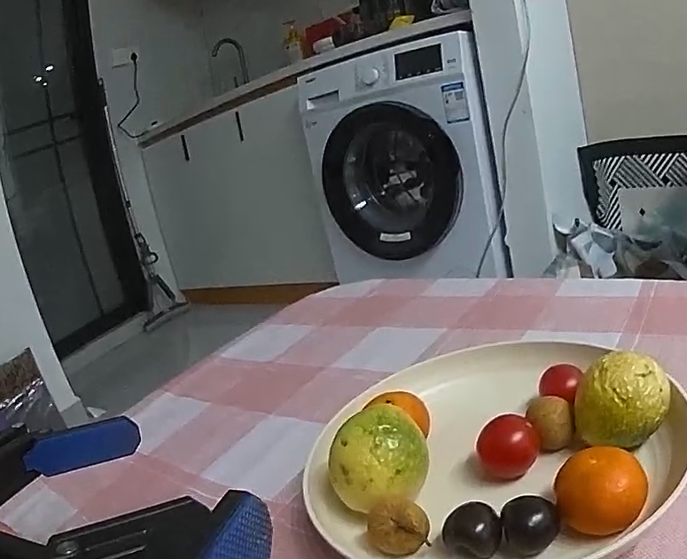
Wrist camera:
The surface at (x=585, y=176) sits 166.1 centimetres from the camera.
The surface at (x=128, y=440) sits 24.4 centimetres from the camera.
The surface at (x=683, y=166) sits 150.8 centimetres from the camera.
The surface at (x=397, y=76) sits 146.1 centimetres from the camera.
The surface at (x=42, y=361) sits 155.7 centimetres from the camera.
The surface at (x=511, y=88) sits 132.3 centimetres from the camera.
